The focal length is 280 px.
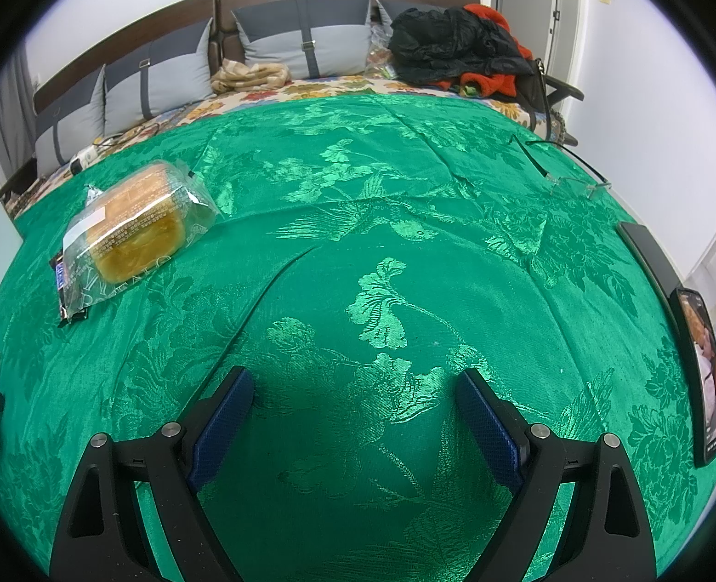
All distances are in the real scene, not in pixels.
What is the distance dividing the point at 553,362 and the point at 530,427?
0.07 m

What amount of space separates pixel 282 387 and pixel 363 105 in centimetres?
40.3

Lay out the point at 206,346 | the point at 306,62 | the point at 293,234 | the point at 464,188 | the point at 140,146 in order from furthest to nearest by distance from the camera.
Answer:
the point at 306,62 → the point at 140,146 → the point at 464,188 → the point at 293,234 → the point at 206,346

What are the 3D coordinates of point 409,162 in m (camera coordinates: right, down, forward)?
(0.046, -0.115, 0.232)

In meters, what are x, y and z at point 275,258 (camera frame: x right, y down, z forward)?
(-0.047, -0.019, 0.156)

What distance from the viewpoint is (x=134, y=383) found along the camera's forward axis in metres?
0.10

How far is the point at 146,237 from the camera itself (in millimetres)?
135

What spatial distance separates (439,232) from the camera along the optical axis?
0.17 m

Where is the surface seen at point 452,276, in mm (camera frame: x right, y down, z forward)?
(52, -8, 149)

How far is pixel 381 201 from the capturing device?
0.627ft

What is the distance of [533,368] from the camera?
0.11 metres

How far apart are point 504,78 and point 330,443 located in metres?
1.17

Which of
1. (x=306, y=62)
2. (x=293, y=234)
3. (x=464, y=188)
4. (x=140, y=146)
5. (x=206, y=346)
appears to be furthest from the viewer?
(x=306, y=62)

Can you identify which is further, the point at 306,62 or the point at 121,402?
the point at 306,62

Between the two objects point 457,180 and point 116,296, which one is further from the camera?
point 457,180

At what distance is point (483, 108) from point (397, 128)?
0.886ft

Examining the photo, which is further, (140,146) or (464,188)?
(140,146)

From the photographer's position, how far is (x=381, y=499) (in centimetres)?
8.5

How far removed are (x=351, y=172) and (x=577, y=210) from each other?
222 mm

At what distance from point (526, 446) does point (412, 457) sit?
0.05 meters

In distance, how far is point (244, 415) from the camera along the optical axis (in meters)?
0.10

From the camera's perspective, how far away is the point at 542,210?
0.650 feet

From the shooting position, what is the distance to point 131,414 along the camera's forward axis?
95 mm
